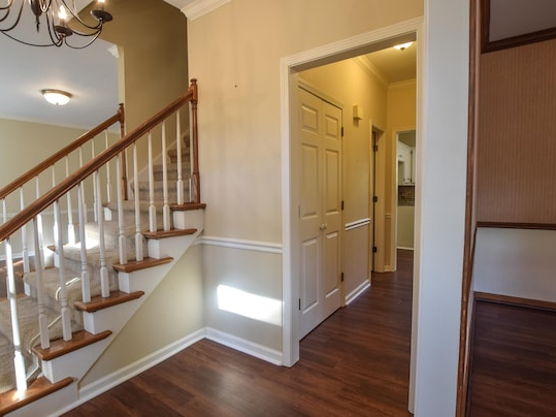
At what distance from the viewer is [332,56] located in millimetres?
1810

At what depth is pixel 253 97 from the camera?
210cm

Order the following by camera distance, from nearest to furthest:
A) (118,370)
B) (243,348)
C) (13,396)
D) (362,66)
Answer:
(13,396)
(118,370)
(243,348)
(362,66)

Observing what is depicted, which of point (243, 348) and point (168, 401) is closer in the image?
point (168, 401)

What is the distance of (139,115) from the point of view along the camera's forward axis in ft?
9.58

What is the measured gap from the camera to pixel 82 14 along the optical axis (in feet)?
7.85

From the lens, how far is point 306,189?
2.37 meters

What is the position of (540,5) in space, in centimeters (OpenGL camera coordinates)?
(192, 149, -226)

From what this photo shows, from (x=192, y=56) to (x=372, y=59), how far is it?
2.12 m

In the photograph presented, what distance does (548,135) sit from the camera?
9.27 ft

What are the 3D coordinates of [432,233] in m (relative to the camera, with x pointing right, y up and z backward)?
(0.47, -0.08, -0.92)

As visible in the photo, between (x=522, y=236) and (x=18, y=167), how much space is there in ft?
25.5

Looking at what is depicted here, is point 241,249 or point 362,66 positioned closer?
point 241,249

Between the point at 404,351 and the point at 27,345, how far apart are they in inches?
99.8

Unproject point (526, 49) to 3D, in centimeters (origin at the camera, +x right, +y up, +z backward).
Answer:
(229, 148, -284)

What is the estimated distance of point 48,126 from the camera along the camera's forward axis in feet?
18.5

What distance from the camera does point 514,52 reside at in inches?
114

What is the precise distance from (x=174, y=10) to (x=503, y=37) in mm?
3317

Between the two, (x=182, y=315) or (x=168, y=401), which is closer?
(x=168, y=401)

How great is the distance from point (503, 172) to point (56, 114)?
6921mm

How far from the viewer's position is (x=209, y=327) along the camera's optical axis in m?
2.43

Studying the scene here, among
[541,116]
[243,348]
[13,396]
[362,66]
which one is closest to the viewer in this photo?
[13,396]

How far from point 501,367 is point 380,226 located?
2.44m
